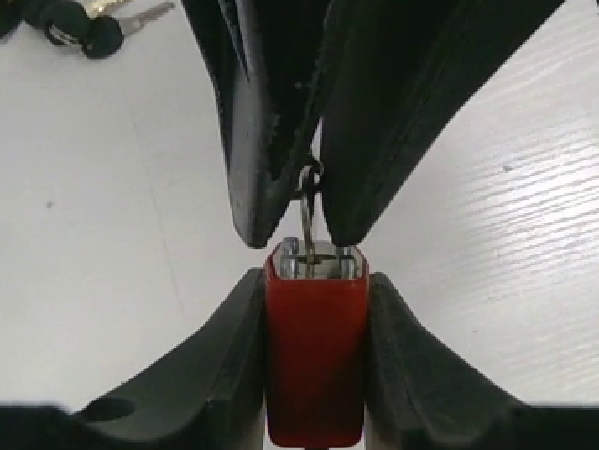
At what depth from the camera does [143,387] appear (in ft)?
0.28

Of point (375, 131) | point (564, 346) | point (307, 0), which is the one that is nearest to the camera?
point (307, 0)

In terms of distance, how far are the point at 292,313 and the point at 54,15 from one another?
0.28 m

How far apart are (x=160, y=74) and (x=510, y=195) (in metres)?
0.19

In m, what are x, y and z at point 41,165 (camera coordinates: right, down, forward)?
(-0.136, -0.032, 0.349)

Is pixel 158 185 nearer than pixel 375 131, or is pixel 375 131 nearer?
pixel 375 131

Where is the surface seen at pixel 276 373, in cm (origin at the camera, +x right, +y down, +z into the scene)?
(-0.4, 2.6, 11.6)

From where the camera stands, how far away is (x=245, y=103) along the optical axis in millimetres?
100

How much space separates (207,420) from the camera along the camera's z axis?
0.07 m

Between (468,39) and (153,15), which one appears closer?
(468,39)

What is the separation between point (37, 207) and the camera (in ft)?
1.14

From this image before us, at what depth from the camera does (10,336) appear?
342 millimetres

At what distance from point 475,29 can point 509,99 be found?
246 mm

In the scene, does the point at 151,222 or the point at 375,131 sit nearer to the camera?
the point at 375,131

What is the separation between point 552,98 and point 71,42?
244 millimetres

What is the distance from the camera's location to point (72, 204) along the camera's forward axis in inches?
13.51

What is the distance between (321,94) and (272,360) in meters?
0.05

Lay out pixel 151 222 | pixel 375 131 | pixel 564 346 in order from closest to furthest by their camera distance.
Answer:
pixel 375 131
pixel 564 346
pixel 151 222

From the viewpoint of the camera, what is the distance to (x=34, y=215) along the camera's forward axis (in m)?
0.35

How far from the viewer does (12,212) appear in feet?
1.14

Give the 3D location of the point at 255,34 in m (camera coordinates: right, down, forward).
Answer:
(-0.005, -0.022, 0.076)

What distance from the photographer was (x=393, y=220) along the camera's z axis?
31.3cm

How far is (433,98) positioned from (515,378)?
0.24 meters
